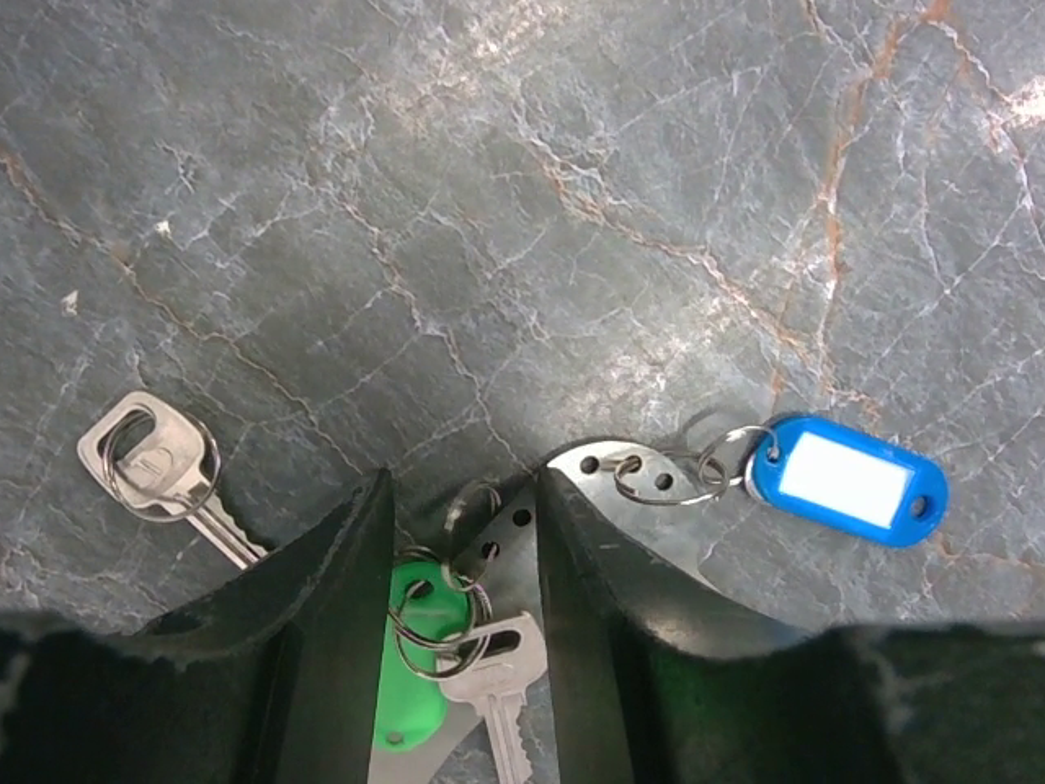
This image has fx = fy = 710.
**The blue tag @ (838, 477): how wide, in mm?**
I'd put it at 21 mm.

